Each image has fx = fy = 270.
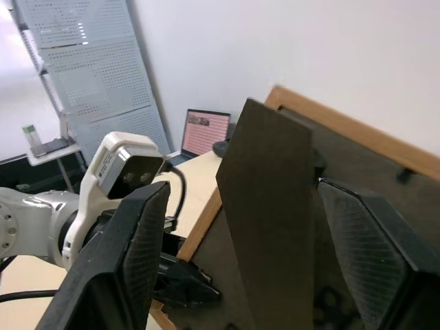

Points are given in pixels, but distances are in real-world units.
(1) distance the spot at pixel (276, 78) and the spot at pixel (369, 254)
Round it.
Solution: 66 centimeters
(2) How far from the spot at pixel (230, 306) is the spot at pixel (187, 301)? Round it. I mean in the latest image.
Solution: 3 centimeters
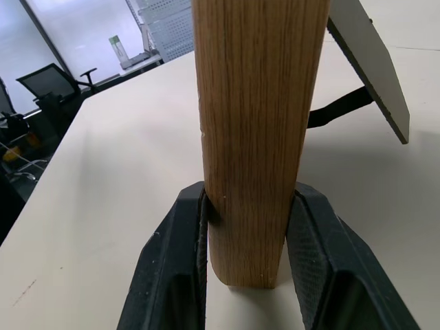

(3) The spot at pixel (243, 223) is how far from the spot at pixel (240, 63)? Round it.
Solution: 5 centimeters
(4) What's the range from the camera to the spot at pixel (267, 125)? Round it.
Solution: 7 centimeters
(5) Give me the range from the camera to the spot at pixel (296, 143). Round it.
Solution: 7 centimeters
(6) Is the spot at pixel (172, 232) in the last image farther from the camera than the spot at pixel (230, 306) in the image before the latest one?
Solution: no
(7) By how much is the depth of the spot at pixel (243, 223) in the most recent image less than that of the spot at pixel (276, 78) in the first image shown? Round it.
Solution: 59 centimeters
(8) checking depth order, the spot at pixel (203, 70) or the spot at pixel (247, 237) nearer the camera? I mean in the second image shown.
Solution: the spot at pixel (203, 70)
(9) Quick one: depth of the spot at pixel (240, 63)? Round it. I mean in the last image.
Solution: 6 centimeters
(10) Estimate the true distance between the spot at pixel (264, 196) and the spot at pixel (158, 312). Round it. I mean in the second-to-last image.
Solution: 15 centimeters
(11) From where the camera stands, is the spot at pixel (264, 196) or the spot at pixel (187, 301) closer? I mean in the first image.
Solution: the spot at pixel (264, 196)
